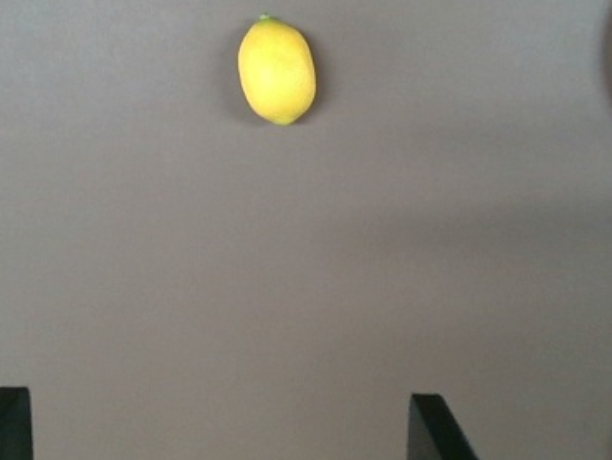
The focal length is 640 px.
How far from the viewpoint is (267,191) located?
0.592 m

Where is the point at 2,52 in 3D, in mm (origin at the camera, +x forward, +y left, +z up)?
(551, 275, 161)

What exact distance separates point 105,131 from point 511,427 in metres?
0.486

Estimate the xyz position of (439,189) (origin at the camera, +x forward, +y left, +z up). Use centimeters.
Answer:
(59.8, -12.1, 3.8)

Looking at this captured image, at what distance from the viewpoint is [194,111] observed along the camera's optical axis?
1.876ft

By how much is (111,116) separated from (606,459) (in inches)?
23.04

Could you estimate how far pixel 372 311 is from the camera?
0.625m

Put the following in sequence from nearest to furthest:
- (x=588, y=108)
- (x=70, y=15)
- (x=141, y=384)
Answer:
(x=70, y=15)
(x=588, y=108)
(x=141, y=384)

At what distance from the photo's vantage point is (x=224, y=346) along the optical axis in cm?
62.8

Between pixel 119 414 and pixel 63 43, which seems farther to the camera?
pixel 119 414

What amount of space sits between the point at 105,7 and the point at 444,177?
13.49 inches

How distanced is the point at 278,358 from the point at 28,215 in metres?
0.275

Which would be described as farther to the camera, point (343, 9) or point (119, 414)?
point (119, 414)

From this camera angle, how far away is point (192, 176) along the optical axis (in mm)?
586

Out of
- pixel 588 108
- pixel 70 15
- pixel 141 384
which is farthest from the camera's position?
pixel 141 384

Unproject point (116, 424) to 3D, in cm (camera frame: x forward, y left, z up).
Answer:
(64.4, 19.1, -19.4)

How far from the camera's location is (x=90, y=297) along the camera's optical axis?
24.05 inches

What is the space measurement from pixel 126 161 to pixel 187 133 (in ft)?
0.207

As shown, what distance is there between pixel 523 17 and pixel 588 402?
0.375 m

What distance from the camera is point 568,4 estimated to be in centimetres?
56.2

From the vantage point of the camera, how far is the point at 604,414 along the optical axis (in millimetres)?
659

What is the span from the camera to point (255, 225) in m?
0.600
